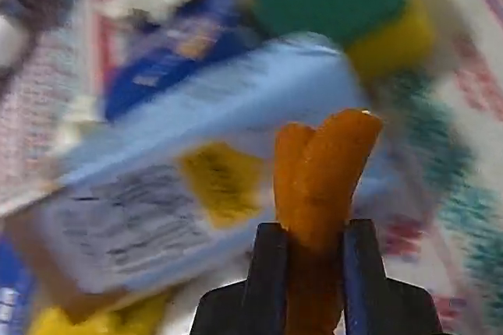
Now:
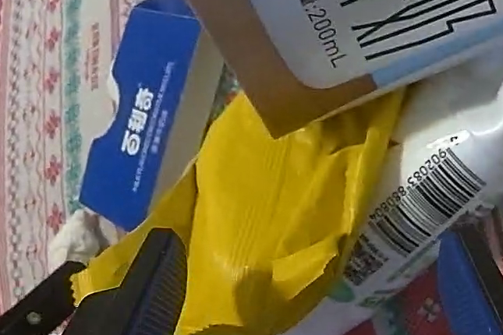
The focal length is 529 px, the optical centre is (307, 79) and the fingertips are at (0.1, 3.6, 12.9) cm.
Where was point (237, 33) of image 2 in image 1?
[35, 255]
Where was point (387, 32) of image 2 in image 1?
[132, 255]
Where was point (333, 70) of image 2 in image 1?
[100, 281]
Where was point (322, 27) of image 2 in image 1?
[88, 252]
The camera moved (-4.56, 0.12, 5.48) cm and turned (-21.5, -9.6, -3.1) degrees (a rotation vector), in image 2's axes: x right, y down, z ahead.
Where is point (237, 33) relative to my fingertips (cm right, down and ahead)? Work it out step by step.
Same point in image 1: (35, 255)
Lens distortion: too large to triangulate
Depth ≈ 11.8 cm
Right of the camera = (x - centre x) × depth / focal length = (237 - 307) × 11.8 / 529 = -1.6 cm
Down from the camera = (y - centre y) × depth / focal length = (33 - 79) × 11.8 / 529 = -1.0 cm
Offset = (right, down, depth) - fingertips = (-1.6, -1.0, 11.8) - (0.1, 3.6, 12.9) = (-1.7, -4.6, -1.1) cm
Between the fingers? no
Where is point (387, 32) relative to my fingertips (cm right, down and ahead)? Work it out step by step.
Same point in image 1: (132, 255)
Lens distortion: too large to triangulate
Depth ≈ 11.5 cm
Right of the camera = (x - centre x) × depth / focal length = (387 - 307) × 11.5 / 529 = 1.7 cm
Down from the camera = (y - centre y) × depth / focal length = (32 - 79) × 11.5 / 529 = -1.0 cm
Offset = (right, down, depth) - fingertips = (1.7, -1.0, 11.5) - (0.1, 3.6, 12.9) = (1.6, -4.6, -1.4) cm
Between the fingers? no
